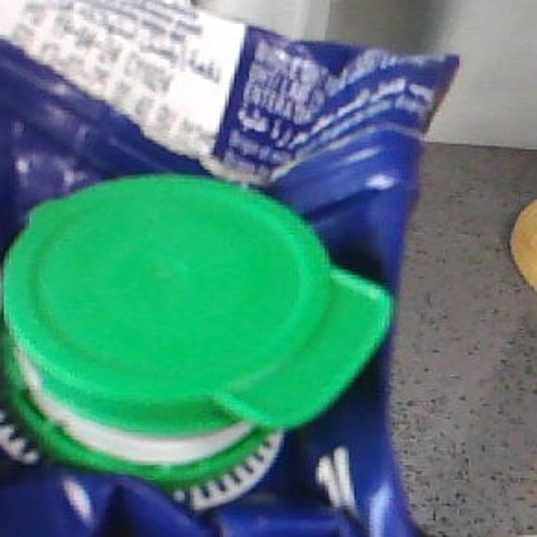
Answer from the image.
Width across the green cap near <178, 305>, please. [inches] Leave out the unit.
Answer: 1.2
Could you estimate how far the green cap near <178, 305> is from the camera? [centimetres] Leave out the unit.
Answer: 7.3
